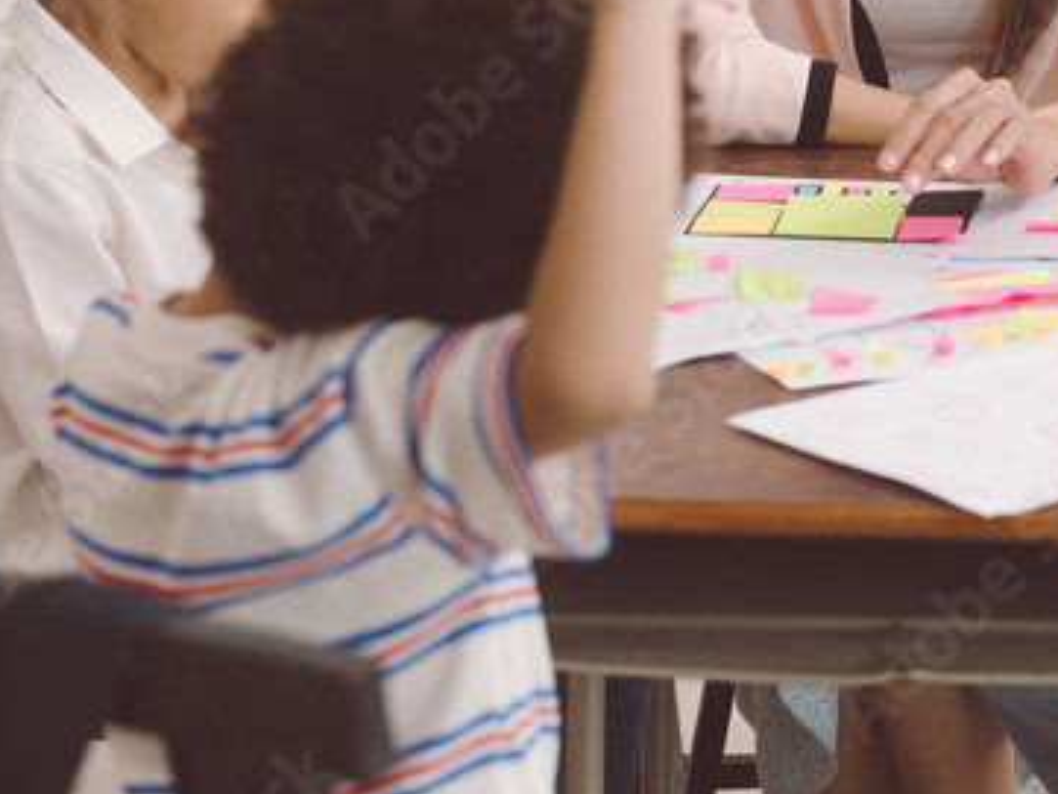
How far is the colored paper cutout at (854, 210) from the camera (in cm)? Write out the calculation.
Edges: (699, 206), (971, 215)
True span: about 18.1 cm
Span in the image = sqrt((971 - 699)^2 + (215 - 206)^2) = 272 px
Focal length: about 2910 px
Depth = focal length * true span / span in the image = 2910 * 18.1 / 272 = 193.6 cm
